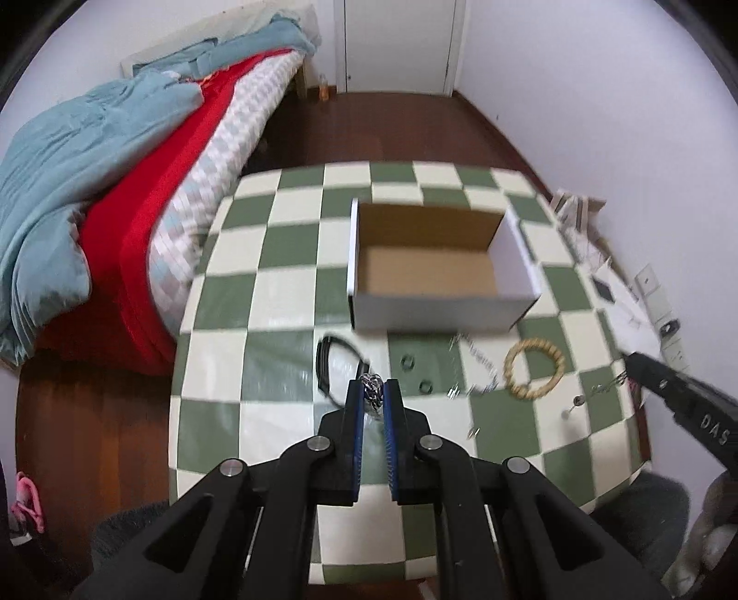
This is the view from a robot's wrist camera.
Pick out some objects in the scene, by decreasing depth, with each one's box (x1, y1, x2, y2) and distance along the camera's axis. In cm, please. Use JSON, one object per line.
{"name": "white cardboard box", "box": [347, 199, 541, 332], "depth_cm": 32.6}
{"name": "silver chain bracelet", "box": [447, 333, 499, 399], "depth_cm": 27.8}
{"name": "dark ring", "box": [400, 354, 415, 372], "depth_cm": 27.3}
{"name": "beige beaded bracelet", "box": [503, 338, 565, 400], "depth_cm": 25.3}

